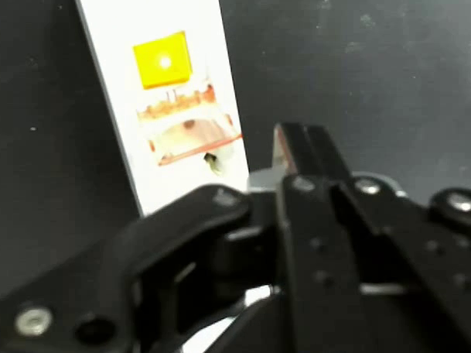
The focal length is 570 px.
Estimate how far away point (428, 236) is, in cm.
10.0
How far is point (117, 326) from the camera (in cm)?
8.6
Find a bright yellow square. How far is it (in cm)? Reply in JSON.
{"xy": [162, 60], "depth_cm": 23.2}
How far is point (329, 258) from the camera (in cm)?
9.4
